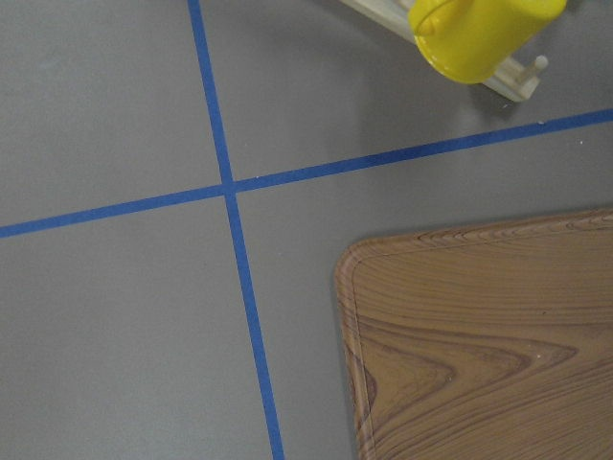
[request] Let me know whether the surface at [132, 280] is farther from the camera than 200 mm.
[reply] yes
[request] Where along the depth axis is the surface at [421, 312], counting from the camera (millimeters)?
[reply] 360 mm
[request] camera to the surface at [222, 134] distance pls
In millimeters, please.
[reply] 387 mm
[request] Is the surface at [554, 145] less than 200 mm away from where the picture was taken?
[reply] no
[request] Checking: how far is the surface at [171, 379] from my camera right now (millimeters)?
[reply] 394 mm
